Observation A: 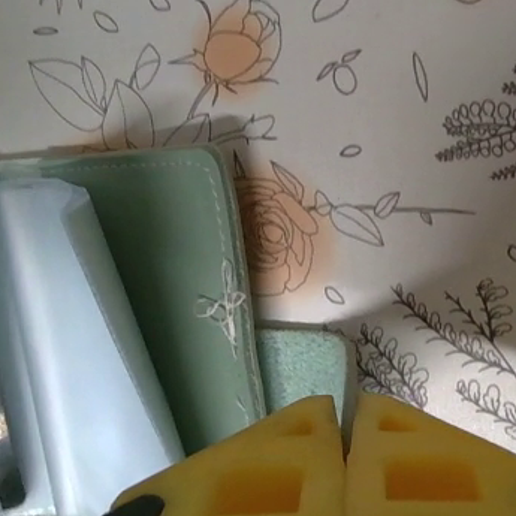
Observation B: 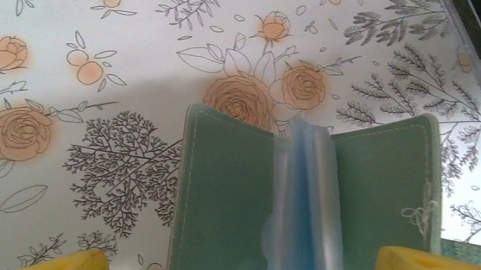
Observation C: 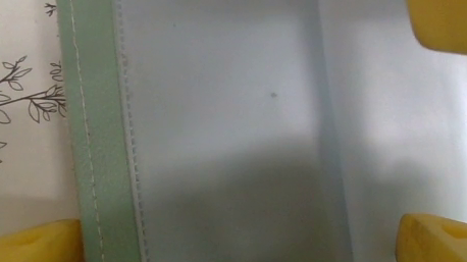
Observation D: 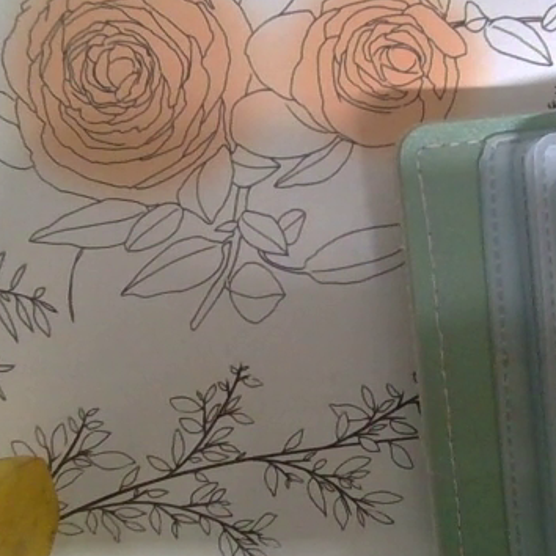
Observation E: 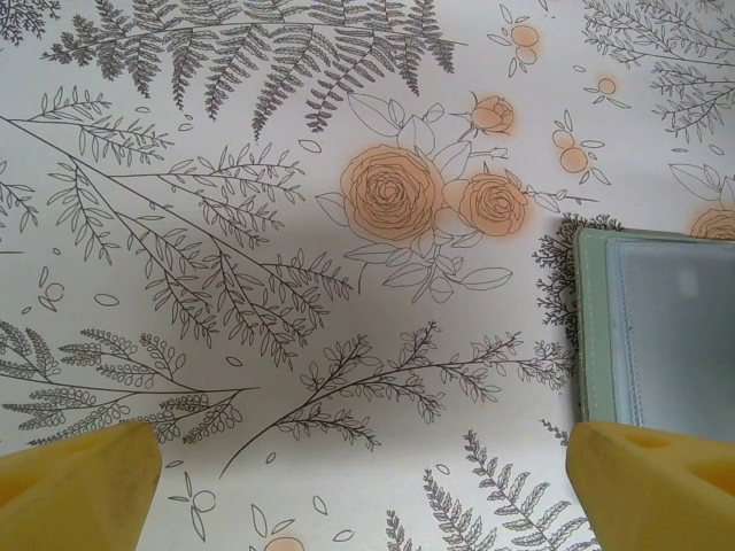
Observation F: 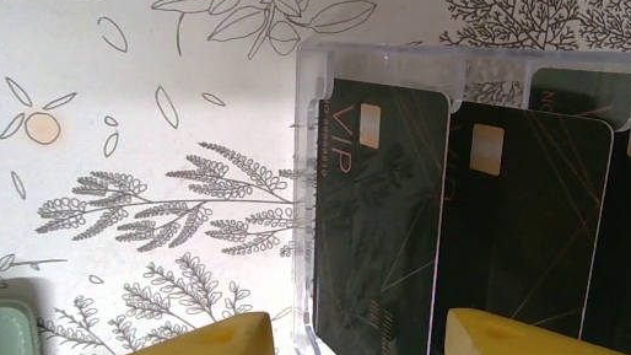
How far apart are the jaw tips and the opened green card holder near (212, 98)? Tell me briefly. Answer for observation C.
3.3 centimeters away.
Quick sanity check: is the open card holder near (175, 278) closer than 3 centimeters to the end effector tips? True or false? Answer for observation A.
false
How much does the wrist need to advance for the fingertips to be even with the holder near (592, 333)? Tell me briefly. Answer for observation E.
6.7 centimeters ahead.
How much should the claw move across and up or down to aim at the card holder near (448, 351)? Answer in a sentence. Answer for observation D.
Go 1.3 centimeters right and 2.0 centimeters up.
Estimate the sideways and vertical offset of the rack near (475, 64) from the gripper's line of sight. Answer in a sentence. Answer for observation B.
That's 15.8 centimeters right and 2.0 centimeters up.
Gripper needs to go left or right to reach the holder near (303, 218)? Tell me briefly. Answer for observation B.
Right, I think.
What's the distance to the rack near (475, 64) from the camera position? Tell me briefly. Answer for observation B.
Somewhere near 22.4 centimeters.
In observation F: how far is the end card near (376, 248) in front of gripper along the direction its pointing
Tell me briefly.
3.3 centimeters more.
